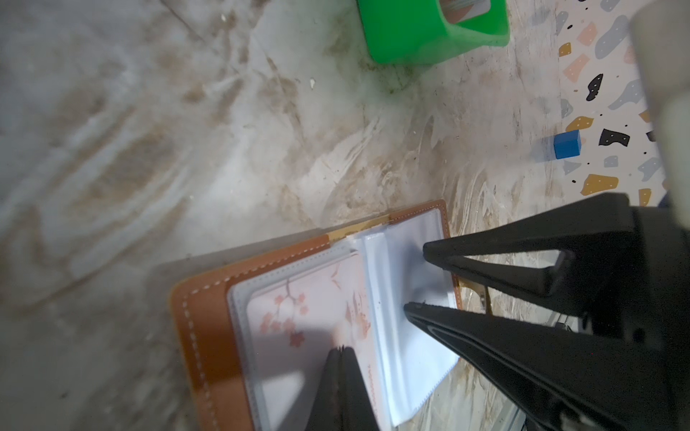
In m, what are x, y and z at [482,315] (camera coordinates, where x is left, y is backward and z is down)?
(-0.056, -0.095, 0.033)

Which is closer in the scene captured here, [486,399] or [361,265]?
[361,265]

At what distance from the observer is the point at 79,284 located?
6.0cm

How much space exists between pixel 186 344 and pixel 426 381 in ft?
0.427

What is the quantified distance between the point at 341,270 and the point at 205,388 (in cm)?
5.8

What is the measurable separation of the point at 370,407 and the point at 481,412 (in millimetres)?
210

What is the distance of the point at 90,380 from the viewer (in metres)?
0.061

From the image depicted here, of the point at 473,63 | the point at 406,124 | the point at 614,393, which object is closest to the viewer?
the point at 614,393

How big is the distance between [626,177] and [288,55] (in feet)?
2.272

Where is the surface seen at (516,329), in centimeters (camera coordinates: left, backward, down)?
(-6.3, -8.7, 3.4)

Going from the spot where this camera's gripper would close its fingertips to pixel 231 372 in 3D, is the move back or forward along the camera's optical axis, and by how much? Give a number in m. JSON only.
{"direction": "back", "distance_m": 0.018}

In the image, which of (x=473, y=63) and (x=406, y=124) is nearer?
(x=406, y=124)

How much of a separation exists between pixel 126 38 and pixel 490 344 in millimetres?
147

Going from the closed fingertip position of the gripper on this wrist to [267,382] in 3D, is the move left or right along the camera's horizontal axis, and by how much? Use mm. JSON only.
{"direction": "left", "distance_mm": 24}

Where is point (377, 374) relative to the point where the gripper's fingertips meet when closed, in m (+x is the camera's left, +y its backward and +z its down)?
(-0.018, -0.021, 0.015)

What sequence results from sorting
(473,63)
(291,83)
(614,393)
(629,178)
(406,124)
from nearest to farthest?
1. (614,393)
2. (291,83)
3. (406,124)
4. (473,63)
5. (629,178)

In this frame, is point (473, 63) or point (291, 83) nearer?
point (291, 83)

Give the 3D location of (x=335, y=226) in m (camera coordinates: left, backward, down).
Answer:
(0.003, -0.112, 0.000)

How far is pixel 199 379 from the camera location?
0.073 metres

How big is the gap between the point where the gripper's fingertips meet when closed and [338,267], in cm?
3.6

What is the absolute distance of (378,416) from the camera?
0.115 m

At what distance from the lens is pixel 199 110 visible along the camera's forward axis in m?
0.077

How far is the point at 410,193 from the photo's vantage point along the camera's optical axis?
0.149 metres

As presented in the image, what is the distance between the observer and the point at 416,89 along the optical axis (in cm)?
15.5

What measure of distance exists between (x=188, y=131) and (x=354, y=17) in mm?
100

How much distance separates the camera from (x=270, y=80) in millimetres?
93

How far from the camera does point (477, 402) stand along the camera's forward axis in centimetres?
20.5
